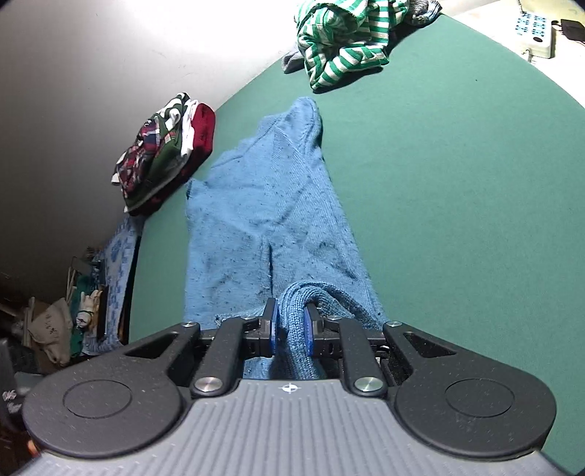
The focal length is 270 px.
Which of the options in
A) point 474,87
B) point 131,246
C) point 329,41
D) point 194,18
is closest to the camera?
point 474,87

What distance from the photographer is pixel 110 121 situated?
579 mm

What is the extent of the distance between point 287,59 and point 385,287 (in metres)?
0.48

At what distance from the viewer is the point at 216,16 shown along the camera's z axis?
0.43m

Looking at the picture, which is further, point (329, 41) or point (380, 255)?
point (329, 41)

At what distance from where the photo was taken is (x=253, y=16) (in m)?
0.45

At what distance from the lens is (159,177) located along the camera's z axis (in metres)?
0.52

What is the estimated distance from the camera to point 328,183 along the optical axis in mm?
277

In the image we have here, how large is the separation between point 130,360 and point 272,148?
35.8cm

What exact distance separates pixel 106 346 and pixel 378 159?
0.75 metres

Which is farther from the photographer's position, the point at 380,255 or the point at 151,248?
the point at 151,248

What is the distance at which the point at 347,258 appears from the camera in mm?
214

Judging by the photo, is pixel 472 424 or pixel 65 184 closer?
pixel 472 424

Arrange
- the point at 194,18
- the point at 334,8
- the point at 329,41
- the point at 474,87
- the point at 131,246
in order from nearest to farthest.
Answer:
the point at 474,87, the point at 334,8, the point at 329,41, the point at 194,18, the point at 131,246

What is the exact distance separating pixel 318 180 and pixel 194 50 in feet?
1.65

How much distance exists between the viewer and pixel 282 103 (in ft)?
1.43

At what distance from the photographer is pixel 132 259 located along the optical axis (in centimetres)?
66.7

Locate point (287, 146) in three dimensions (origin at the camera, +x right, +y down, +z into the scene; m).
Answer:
(-0.006, -0.111, 0.319)

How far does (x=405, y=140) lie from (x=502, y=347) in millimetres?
215

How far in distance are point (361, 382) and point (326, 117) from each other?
35.4 centimetres

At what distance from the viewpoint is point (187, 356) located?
0.07 meters

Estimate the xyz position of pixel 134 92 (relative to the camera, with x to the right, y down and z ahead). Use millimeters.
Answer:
(-400, -371, 537)

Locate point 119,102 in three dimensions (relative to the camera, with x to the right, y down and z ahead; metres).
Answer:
(-0.452, -0.355, 0.545)
